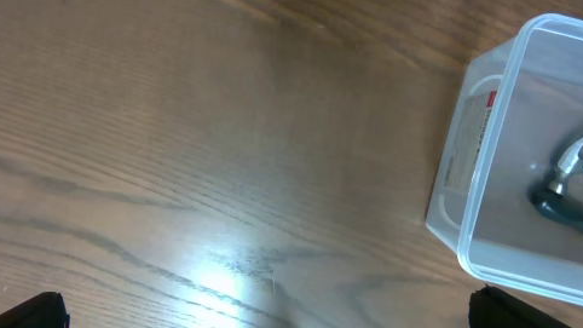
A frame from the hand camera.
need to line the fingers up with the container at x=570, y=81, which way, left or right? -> Hmm, right.
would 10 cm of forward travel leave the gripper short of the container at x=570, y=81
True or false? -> True
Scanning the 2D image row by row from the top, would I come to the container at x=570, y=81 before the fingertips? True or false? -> True.
